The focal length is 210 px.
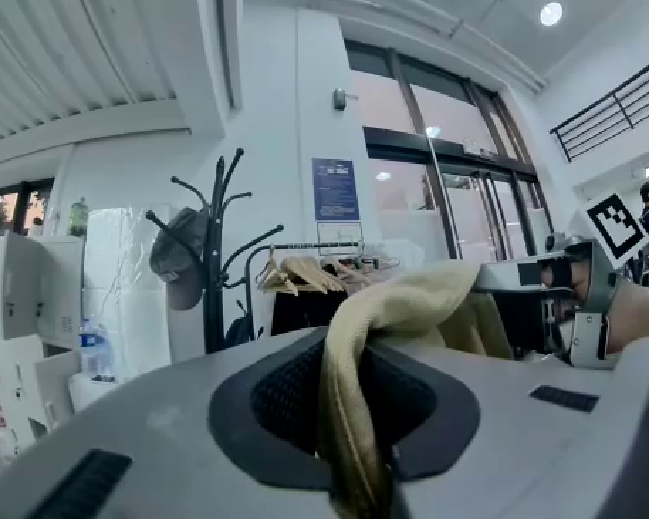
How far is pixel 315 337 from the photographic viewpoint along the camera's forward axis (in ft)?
0.34

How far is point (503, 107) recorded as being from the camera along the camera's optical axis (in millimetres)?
2777

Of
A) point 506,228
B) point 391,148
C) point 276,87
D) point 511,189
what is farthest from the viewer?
point 511,189

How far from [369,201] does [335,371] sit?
143.0cm

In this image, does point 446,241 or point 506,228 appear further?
point 506,228

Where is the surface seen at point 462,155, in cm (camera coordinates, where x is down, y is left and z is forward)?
(-118.2, -164.3, 206.7)

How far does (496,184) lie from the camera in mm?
2250

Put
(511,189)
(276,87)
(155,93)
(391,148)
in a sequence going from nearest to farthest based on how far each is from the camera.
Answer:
(155,93) → (276,87) → (391,148) → (511,189)

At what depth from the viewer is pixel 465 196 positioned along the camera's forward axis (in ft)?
6.86

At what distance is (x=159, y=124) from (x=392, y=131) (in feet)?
6.73

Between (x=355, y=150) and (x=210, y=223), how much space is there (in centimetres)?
126.2

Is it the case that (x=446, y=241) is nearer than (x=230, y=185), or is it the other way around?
(x=230, y=185)

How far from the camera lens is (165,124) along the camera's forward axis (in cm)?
108.4

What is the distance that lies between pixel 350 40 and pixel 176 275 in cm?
357.9

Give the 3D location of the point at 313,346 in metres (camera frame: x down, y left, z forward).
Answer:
(0.039, 0.005, 0.096)

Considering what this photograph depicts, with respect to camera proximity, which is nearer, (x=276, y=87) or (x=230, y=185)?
(x=230, y=185)

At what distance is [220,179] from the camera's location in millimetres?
600

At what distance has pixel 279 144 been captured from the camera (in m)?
1.33

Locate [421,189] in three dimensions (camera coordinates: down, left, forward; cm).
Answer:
(-70.2, -100.5, 201.5)

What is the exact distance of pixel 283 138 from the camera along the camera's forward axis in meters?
1.34

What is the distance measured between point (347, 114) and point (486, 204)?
6.449ft

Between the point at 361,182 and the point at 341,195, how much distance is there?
188 millimetres

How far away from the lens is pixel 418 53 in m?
2.25
